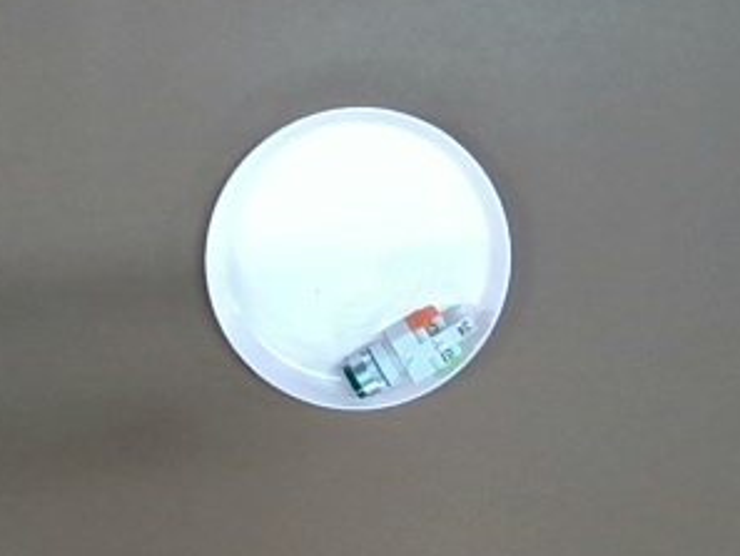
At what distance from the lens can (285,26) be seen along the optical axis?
0.58 m

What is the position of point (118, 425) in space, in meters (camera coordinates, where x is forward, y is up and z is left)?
(0.604, -0.094, 0.162)

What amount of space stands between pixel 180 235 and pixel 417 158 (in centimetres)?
15.2

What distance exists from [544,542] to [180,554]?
0.24 meters

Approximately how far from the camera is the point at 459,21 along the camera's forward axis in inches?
23.05

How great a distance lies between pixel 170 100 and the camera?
57.6 cm

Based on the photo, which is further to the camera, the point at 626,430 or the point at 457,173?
the point at 626,430

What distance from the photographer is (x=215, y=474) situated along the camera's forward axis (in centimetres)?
61.5

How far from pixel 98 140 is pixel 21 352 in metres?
0.14

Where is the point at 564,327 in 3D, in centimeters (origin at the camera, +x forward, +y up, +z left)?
(62.2, -3.2, -12.0)

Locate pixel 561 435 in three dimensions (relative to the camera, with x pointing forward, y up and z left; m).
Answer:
(0.633, -0.101, -0.121)

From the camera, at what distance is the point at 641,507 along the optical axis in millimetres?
646

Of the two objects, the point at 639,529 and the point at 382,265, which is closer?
the point at 382,265

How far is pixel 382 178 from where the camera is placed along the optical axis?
593mm

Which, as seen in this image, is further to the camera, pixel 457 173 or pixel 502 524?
pixel 502 524

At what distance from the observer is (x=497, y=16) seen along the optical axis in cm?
58.7

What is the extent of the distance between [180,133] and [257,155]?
0.05 m

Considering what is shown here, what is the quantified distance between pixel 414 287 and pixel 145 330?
170 mm

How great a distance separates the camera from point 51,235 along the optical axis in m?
0.58

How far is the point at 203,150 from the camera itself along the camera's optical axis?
0.58 m

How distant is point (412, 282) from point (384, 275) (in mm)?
18
